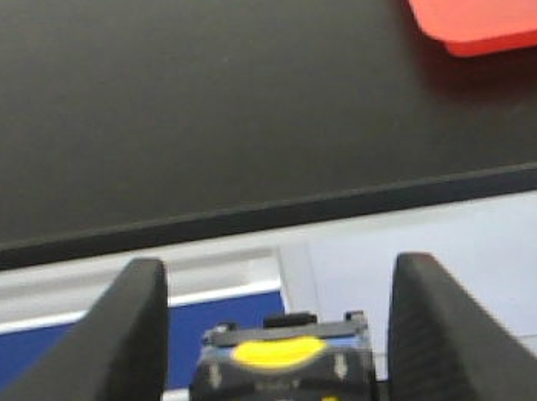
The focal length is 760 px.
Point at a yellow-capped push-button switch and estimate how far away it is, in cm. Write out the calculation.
Position in the image: (262, 354)
Edges: (233, 358), (321, 349)
Span in pixels = √((321 − 233)² + (358 − 349)²) = 88 px
True span ≈ 1.5 cm
Distance = focal length × true span ÷ span in pixels = 760 × 1.5 ÷ 88 = 13.0 cm
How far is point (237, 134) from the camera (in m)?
0.578
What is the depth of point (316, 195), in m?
0.508
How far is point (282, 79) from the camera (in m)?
0.631
